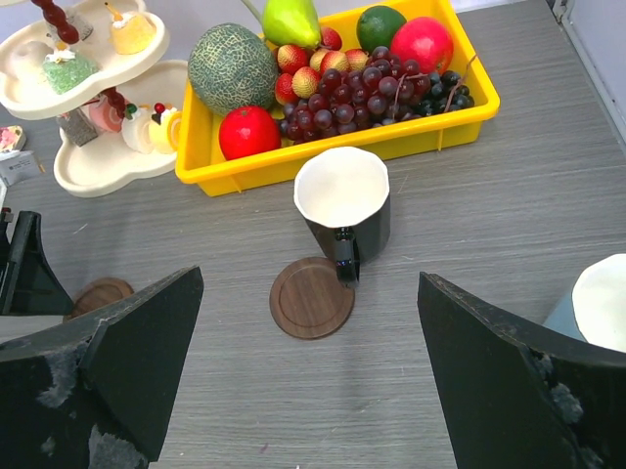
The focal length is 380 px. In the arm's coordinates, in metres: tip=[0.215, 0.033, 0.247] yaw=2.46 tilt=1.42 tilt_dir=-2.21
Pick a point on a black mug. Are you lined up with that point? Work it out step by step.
Black mug: pixel (342, 200)
Where the gripper would land, going straight down: (371, 385)
Gap right in the image: about -0.007 m
Gap up in the image: about 0.140 m
Image right, in the arm's axes = (cos(yaw), sin(yaw)) = (cos(2.46), sin(2.46)) = (-0.777, 0.630)
Image up, in the arm's axes = (-sin(yaw), cos(yaw)) = (-0.630, -0.777)
Move = gap right * image right + gap up * image up = -0.007 * (-0.777, 0.630) + 0.140 * (-0.630, -0.777) = (-0.083, -0.113) m
New position = tip + move = (0.215, 0.033) + (-0.083, -0.113) = (0.132, -0.080) m
Length of the move = sqrt((-0.083)^2 + (-0.113)^2) = 0.140 m
Lined up (within 0.02 m)? 0.140 >= 0.02, so no
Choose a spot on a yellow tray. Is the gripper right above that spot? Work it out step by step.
Yellow tray: pixel (238, 171)
Where the gripper would land, going straight down: (371, 385)
Gap right in the image: about -0.131 m
Gap up in the image: about 0.227 m
Image right, in the arm's axes = (cos(yaw), sin(yaw)) = (cos(2.46), sin(2.46)) = (-0.777, 0.630)
Image up, in the arm's axes = (-sin(yaw), cos(yaw)) = (-0.630, -0.777)
Move = gap right * image right + gap up * image up = -0.131 * (-0.777, 0.630) + 0.227 * (-0.630, -0.777) = (-0.041, -0.259) m
New position = tip + move = (0.215, 0.033) + (-0.041, -0.259) = (0.174, -0.226) m
Length of the move = sqrt((-0.041)^2 + (-0.259)^2) = 0.262 m
Lined up (within 0.02 m)? 0.262 >= 0.02, so no
